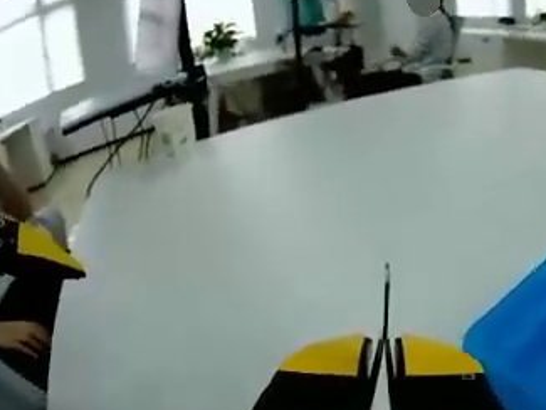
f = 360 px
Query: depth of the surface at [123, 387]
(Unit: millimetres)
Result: 199 mm, roughly.
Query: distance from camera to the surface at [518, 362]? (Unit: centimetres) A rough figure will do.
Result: The camera is 14 cm from the surface at [518, 362].
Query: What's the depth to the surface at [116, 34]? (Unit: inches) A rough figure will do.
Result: Approximately 145 in.
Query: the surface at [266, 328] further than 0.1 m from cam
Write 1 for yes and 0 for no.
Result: 1
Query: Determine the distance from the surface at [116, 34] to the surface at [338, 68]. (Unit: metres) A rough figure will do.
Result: Roughly 3.02 m.
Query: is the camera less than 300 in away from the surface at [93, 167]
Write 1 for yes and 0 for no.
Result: 1
